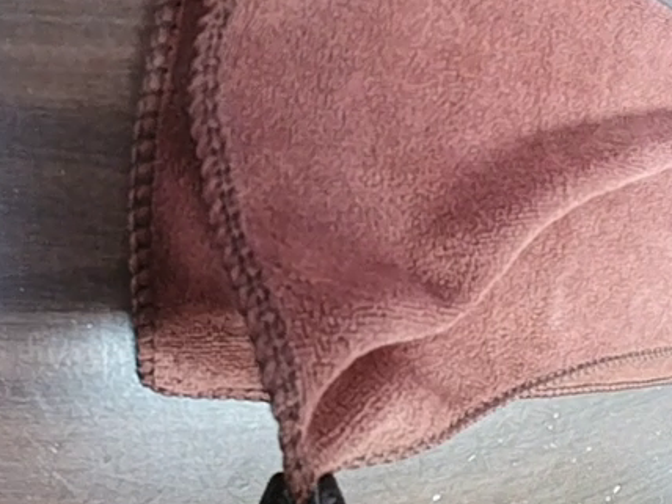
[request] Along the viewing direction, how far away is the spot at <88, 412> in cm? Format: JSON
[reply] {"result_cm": 12.3}
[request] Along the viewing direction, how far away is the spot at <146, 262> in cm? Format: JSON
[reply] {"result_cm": 11.5}
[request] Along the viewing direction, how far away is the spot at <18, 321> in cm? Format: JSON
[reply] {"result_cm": 10.9}
